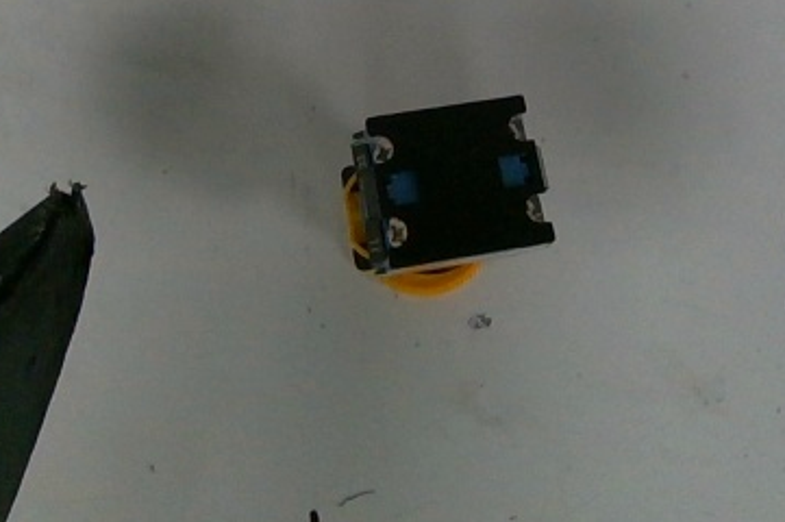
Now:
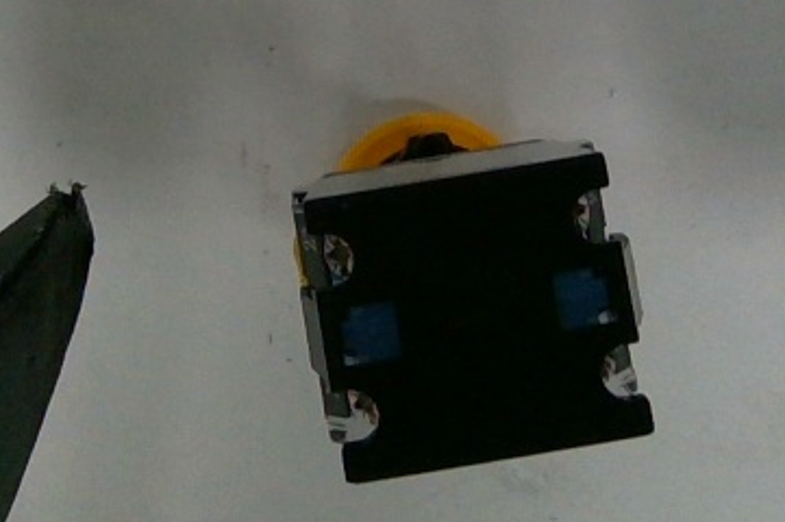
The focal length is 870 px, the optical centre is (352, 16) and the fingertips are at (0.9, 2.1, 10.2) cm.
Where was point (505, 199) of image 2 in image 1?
[472, 117]
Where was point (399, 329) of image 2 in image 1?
[417, 186]
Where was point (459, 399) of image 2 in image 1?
[451, 222]
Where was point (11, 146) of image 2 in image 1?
[129, 172]
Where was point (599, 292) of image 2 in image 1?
[523, 168]
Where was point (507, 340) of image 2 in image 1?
[475, 190]
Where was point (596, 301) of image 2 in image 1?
[522, 172]
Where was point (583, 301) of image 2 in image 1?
[515, 171]
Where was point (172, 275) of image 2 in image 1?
[240, 263]
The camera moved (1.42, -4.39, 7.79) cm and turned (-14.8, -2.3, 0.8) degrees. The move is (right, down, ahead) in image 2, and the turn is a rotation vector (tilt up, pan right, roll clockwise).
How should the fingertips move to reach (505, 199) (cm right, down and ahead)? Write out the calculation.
In image 1: (472, 117)
Lens distortion: small
Corrected for the turn = (472, 117) rotated by (14.8, 2.3, -0.8) degrees = (508, -111)
Parallax in y = -111 - 199 = -310 px
Pixels from centre = -111 - 16 = -127 px
Depth = (focal length × move down - pixels from centre × move ahead) / parallax = (870 × (-4.39) - (-127) × 7.79) / (-310) = (-3819.3 - (-989.33)) / (-310) = -2829.97 / (-310) = 9.1 cm
Right of the camera = (x - centre x) × depth / focal length = (505 - 352) × 9.1 / 870 = 1.6 cm
Down from the camera = (y - centre y) × depth / focal length = (199 - 16) × 9.1 / 870 = 1.9 cm
Offset = (right, down, depth) - fingertips = (1.6, 1.9, 9.1) - (0.9, 2.1, 10.2) = (0.7, -0.2, -1.1) cm
Between the fingers? yes
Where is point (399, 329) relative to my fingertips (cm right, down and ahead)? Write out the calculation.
In image 1: (417, 186)
Lens distortion: small
Corrected for the turn = (417, 186) rotated by (14.8, 2.3, -0.8) degrees = (452, -42)
Parallax in y = -42 - 329 = -371 px
Pixels from centre = -42 - 16 = -58 px
Depth = (focal length × move down - pixels from centre × move ahead) / parallax = (870 × (-4.39) - (-58) × 7.79) / (-371) = (-3819.3 - (-451.82)) / (-371) = -3367.48 / (-371) = 9.1 cm
Right of the camera = (x - centre x) × depth / focal length = (399 - 352) × 9.1 / 870 = 0.5 cm
Down from the camera = (y - centre y) × depth / focal length = (329 - 16) × 9.1 / 870 = 3.3 cm
Offset = (right, down, depth) - fingertips = (0.5, 3.3, 9.1) - (0.9, 2.1, 10.2) = (-0.4, 1.2, -1.1) cm
Between the fingers? yes
